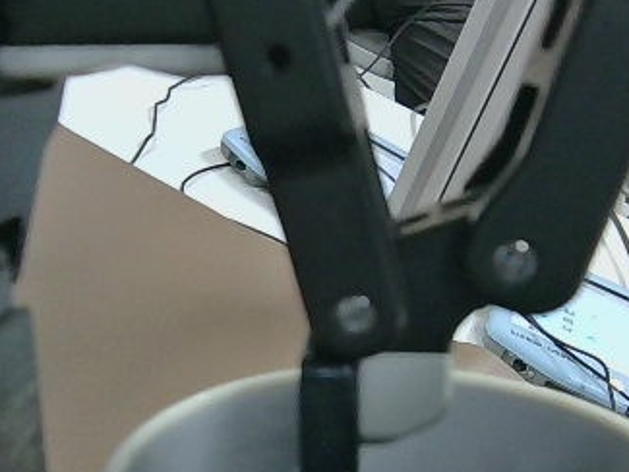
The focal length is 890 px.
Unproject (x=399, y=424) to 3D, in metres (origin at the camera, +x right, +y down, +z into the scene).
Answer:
(0.011, 0.023, 0.110)

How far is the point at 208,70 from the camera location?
10.3cm

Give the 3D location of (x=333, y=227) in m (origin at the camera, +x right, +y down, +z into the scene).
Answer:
(0.002, -0.001, 0.100)

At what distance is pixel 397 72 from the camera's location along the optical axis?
1581 millimetres

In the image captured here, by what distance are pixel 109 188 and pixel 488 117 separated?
28.2cm

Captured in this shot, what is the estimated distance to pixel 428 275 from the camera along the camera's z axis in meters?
0.104

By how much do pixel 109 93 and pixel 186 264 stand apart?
49.5 centimetres

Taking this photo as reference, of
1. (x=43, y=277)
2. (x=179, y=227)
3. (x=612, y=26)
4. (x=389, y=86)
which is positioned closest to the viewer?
(x=612, y=26)

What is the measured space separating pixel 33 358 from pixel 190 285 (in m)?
0.467

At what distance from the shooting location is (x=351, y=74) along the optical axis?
0.101 m

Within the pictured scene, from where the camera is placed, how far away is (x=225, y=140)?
0.975m

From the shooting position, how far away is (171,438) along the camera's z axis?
0.457ft

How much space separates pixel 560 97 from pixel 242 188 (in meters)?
0.859

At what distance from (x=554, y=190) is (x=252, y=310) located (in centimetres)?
49.6

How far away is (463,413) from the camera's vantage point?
0.156 meters

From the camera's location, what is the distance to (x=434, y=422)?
10.9cm

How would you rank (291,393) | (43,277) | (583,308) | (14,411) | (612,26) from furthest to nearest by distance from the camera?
(583,308) > (43,277) > (291,393) > (14,411) > (612,26)

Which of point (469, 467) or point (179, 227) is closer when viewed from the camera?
point (469, 467)

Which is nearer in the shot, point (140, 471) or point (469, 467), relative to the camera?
point (140, 471)

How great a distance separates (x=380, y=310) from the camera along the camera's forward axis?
102 millimetres

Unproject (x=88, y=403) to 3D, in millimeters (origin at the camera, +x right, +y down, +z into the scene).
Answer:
(-120, 89, 468)

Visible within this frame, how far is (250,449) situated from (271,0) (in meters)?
0.084

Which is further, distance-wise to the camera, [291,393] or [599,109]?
[291,393]
